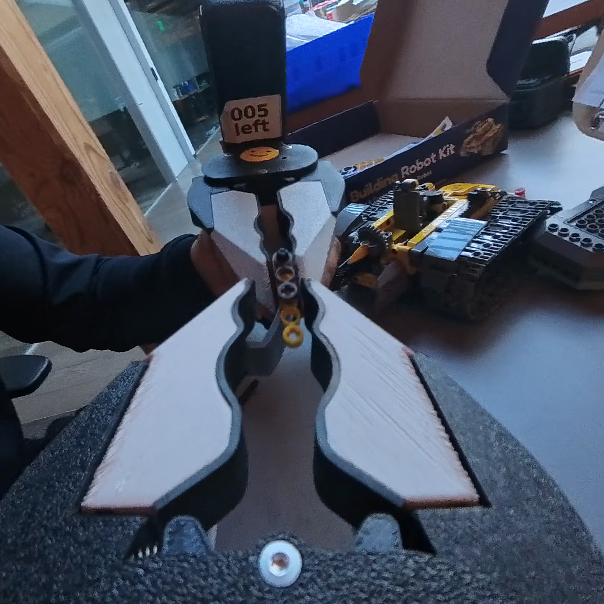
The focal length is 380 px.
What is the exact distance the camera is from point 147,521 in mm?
57

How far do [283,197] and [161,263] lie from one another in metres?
0.20

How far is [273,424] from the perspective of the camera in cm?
27.0

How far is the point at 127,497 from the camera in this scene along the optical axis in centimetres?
6.0

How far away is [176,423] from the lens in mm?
75

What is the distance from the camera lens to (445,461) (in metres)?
0.07

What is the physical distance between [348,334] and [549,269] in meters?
0.25

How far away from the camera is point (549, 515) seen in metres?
0.06

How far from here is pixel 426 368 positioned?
3.69 inches

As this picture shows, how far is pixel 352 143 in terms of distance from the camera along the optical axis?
74.9 cm

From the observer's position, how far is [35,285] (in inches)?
14.47

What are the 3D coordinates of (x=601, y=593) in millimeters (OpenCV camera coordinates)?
(41, 41, 52)

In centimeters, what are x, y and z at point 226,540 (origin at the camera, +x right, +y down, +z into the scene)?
(-4.5, 14.0, 21.2)

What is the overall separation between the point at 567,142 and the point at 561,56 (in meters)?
0.11

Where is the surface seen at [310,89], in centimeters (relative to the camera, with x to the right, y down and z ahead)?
(1.2, -41.8, 77.3)
